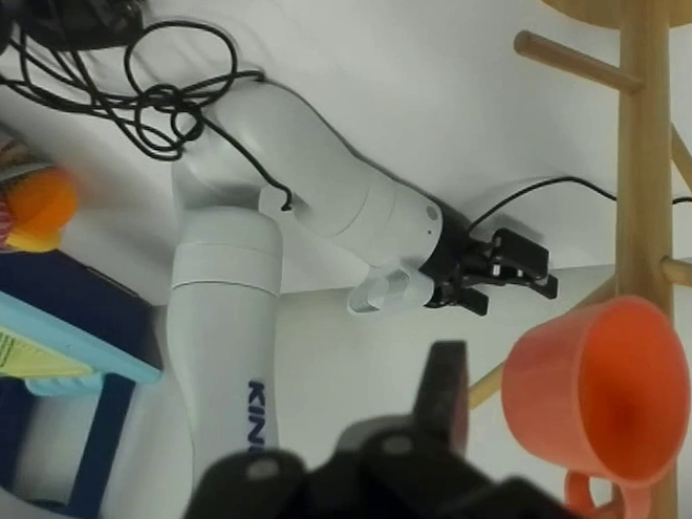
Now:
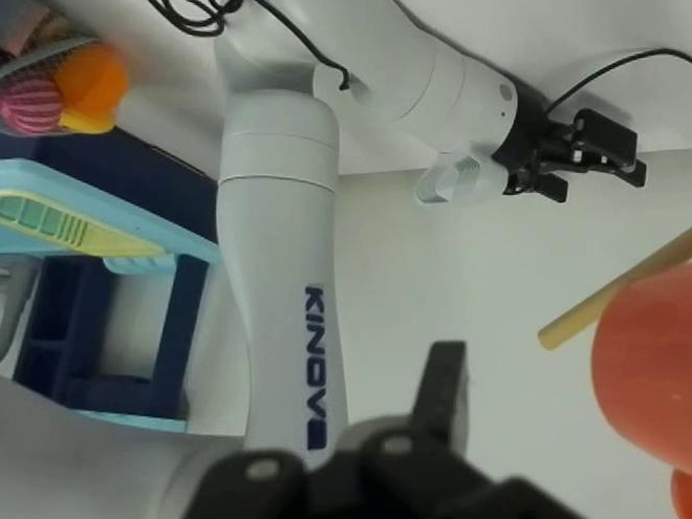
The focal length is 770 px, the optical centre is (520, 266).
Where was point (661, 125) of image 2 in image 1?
[569, 244]
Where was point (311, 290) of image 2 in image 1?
[254, 385]
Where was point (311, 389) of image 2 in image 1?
hidden
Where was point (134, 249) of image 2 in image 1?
[61, 368]
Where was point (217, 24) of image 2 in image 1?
[176, 151]
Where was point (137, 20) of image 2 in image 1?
[95, 149]
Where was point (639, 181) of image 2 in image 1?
[551, 294]
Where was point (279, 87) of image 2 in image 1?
[230, 205]
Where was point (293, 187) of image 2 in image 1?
[240, 292]
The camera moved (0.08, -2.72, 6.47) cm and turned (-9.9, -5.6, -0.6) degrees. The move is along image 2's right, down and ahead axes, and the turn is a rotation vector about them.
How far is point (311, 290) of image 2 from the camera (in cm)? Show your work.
Match in image 1: (254, 385)
Lens distortion: small
Corrected for the turn = (254, 385) rotated by (9.9, 5.6, 0.6) degrees = (338, 247)
Parallax in y = 247 - 290 = -43 px
Pixels from centre = 247 - 266 = -19 px
Depth = (focal length * move down - pixels from centre * move ahead) / parallax = (770 * (-2.72) - (-19) * 6.47) / (-43) = (-2094.4 - (-122.93)) / (-43) = -1971.47 / (-43) = 45.8 cm
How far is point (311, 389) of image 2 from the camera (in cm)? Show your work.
Match in image 1: hidden, so can't triangulate
Depth by eye ≈ 43.9 cm
